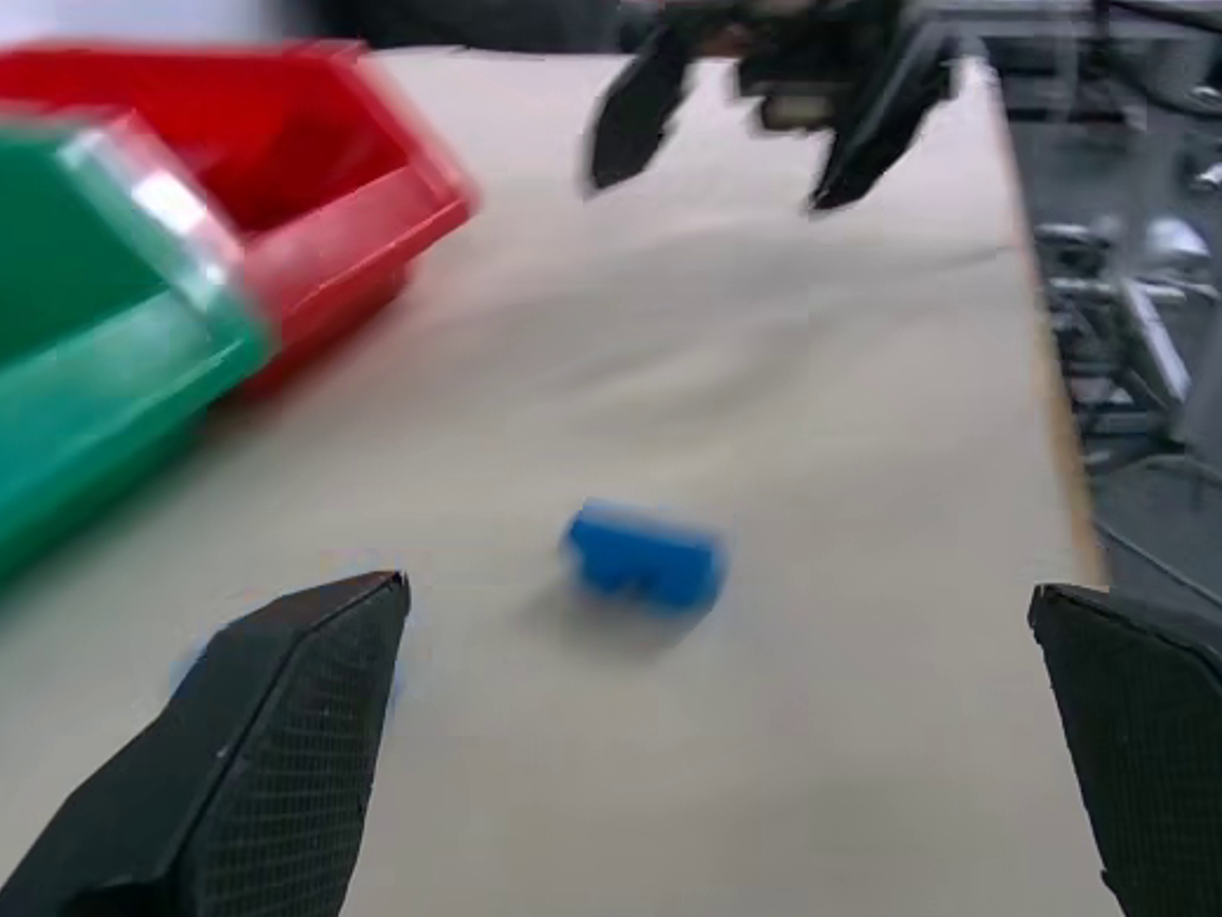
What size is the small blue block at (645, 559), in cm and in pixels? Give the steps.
Physical span ~ 3.6 cm
Opposite edges: (568, 540), (723, 578)
Apparent span = sqrt((723 - 568)**2 + (578 - 540)**2) = 160 px
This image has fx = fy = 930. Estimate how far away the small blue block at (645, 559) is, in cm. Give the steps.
Distance from the camera = focal length * physical span / apparent span = 930 * 3.6 / 160 = 20.9 cm
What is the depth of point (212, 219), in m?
0.248
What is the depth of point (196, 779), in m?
0.060
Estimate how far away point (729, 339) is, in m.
0.302
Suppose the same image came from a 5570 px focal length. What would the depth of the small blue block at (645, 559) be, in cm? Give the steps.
Distance from the camera = focal length * physical span / apparent span = 5570 * 3.6 / 160 = 125.3 cm
